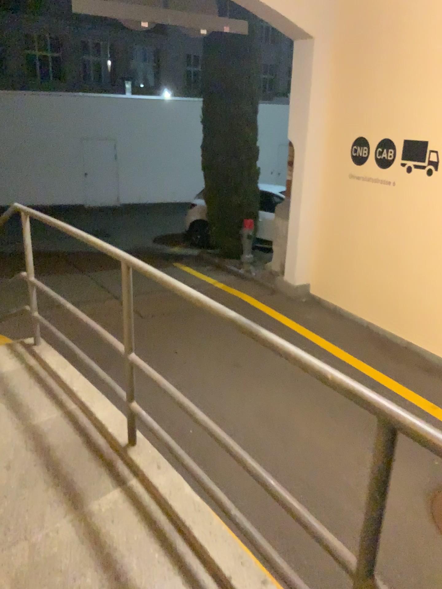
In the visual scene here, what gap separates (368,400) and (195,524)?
1168 millimetres

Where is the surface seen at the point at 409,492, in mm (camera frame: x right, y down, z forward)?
(1338, 1441, 3486)

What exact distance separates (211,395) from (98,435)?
87.3 inches

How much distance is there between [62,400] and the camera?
2.68 metres

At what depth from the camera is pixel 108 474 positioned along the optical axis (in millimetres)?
2150

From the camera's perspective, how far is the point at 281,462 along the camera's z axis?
3.63 metres

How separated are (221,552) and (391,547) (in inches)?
68.9

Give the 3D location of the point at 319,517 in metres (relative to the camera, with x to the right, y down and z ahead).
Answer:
(0.61, 1.41, 3.04)

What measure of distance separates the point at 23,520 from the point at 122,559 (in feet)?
1.47

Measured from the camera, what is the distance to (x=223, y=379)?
4762 mm

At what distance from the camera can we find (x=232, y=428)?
13.3 ft

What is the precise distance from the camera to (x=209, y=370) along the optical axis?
492 cm

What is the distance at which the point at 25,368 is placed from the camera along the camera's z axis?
119 inches

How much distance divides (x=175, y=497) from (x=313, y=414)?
236 cm

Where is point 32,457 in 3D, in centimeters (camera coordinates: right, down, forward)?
(-85, 77, 223)

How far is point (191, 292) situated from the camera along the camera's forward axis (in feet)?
5.22

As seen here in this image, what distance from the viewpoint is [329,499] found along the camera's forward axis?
10.6ft
